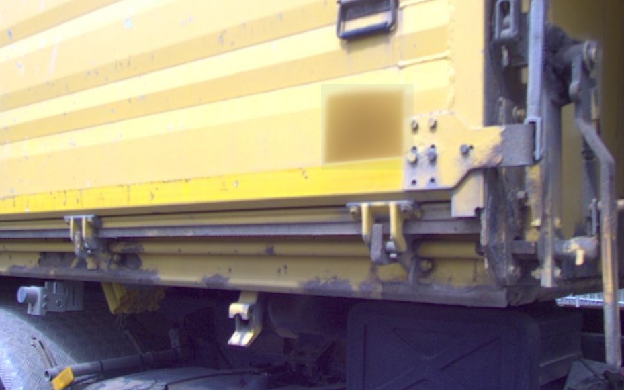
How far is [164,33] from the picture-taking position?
159 centimetres

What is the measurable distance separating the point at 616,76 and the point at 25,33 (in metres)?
1.35

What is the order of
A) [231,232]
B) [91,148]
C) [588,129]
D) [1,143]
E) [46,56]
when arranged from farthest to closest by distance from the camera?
[91,148]
[1,143]
[46,56]
[231,232]
[588,129]

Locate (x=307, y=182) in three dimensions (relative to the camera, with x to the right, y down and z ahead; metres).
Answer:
(-0.01, -0.03, 1.73)

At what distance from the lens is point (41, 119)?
1.64 m

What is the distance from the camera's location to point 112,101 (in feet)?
6.28

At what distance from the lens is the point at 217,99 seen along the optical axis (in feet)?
6.02

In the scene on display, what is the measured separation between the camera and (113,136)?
6.27 ft

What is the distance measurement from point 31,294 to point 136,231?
136 centimetres

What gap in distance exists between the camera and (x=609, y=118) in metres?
1.29

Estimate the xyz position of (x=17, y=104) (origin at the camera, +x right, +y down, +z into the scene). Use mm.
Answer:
(-752, -225, 1693)

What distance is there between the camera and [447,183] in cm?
113

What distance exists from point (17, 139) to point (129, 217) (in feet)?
1.32

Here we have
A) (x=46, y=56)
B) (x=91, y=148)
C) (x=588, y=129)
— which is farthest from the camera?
(x=91, y=148)

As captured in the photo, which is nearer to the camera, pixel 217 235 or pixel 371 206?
pixel 371 206

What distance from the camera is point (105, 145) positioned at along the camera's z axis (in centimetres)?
193

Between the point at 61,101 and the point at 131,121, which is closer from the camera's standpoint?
the point at 61,101

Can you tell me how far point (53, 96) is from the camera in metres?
1.61

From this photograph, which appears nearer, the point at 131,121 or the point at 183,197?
the point at 183,197

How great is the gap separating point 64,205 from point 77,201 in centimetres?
12

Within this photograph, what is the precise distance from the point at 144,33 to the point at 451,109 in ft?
2.55

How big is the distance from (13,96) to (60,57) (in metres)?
0.21

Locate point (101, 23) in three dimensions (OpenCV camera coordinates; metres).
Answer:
(-0.50, -0.39, 1.58)
